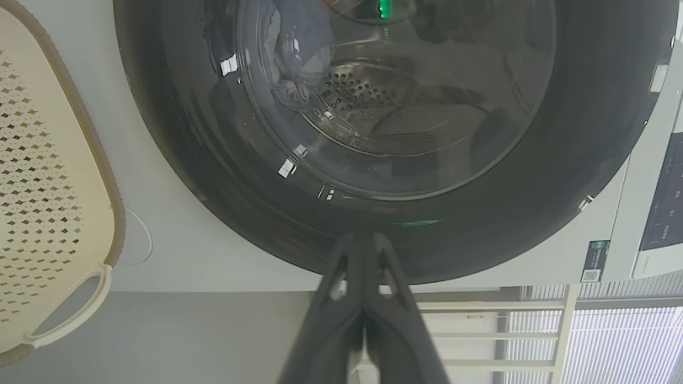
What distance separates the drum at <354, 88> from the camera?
42.6 centimetres or so.
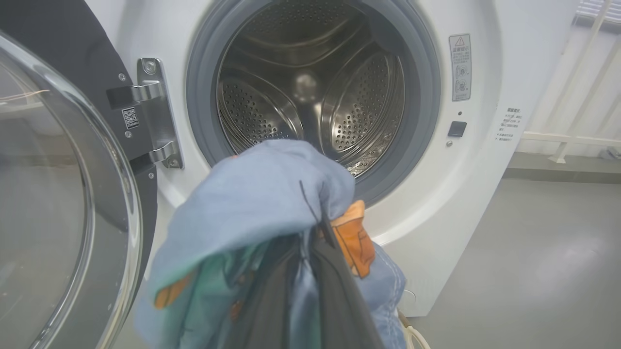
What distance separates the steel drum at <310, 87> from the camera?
64.5 centimetres or so.
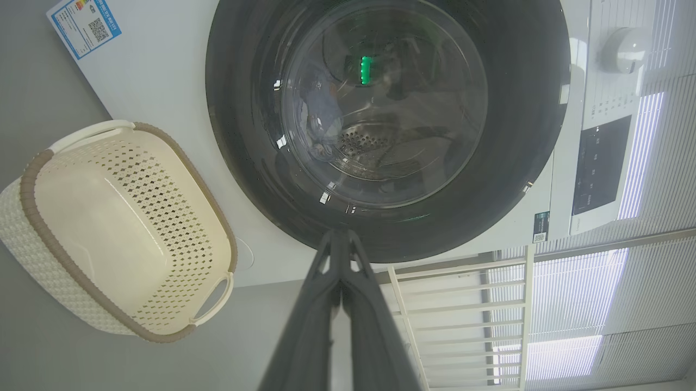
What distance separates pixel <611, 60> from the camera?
33.3 centimetres or so.
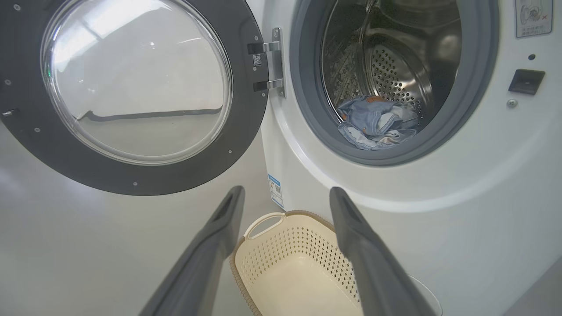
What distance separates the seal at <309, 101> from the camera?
47.8 centimetres or so.
